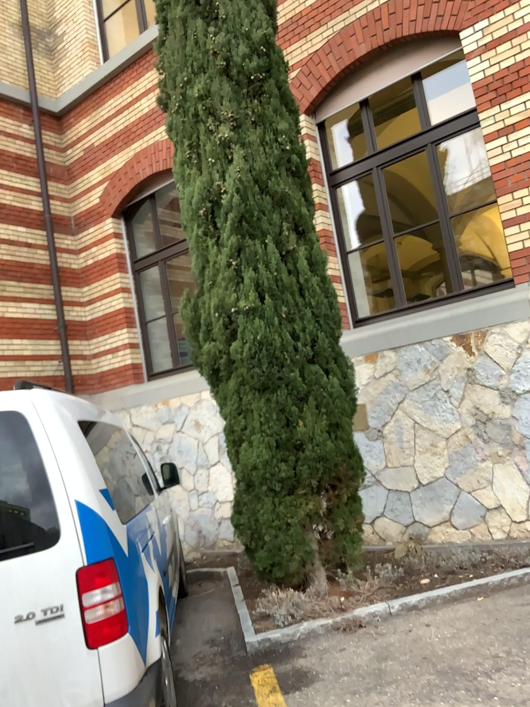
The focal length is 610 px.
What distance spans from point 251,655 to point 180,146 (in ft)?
12.5

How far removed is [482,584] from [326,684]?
1570mm

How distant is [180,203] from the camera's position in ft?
16.2

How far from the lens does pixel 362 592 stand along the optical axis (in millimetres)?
4419

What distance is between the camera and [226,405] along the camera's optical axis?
4.69m

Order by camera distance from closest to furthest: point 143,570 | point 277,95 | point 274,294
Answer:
point 143,570, point 274,294, point 277,95

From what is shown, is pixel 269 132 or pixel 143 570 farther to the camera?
pixel 269 132

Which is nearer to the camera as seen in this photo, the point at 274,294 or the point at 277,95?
the point at 274,294

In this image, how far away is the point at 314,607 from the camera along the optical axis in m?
4.33

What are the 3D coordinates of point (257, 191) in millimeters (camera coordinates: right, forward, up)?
(-57, 4679, 1243)

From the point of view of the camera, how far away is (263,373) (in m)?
4.45

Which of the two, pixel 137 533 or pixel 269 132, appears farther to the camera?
pixel 269 132

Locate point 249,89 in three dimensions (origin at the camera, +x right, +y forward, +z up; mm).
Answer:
(-127, 4856, 2110)

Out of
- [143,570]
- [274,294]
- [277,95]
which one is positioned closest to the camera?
[143,570]

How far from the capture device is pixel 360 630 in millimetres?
3911

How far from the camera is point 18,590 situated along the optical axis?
223cm

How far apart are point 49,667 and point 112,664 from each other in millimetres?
230

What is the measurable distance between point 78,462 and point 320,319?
2.54 metres

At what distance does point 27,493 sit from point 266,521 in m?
2.43

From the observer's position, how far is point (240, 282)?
179 inches

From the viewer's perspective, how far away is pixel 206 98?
191 inches

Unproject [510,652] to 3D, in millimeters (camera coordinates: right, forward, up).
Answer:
(1317, 3278, -1603)

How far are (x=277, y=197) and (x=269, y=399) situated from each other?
5.17ft
